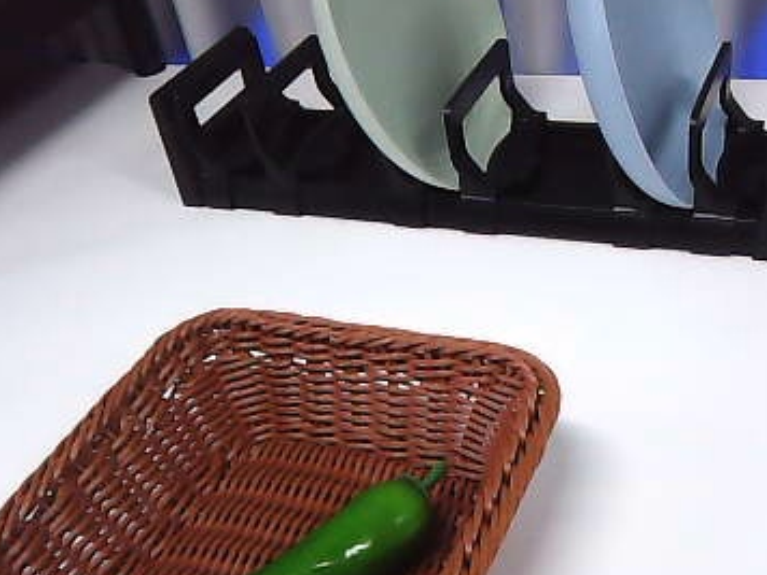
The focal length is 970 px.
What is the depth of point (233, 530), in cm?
43.7
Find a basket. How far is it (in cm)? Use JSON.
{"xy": [246, 427], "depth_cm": 47.7}
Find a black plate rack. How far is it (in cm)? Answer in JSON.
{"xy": [270, 153], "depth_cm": 66.8}
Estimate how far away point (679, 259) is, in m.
0.569
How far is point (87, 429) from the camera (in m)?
0.417
